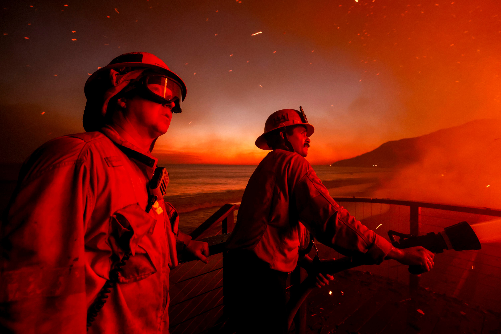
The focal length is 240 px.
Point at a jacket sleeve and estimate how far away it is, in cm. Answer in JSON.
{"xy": [335, 222], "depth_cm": 94.5}
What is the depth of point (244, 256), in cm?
115.7
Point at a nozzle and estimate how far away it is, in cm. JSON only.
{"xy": [440, 239], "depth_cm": 103.8}
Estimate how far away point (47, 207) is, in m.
0.574
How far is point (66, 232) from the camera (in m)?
0.584
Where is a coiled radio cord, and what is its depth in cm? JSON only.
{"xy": [105, 291], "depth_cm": 64.9}
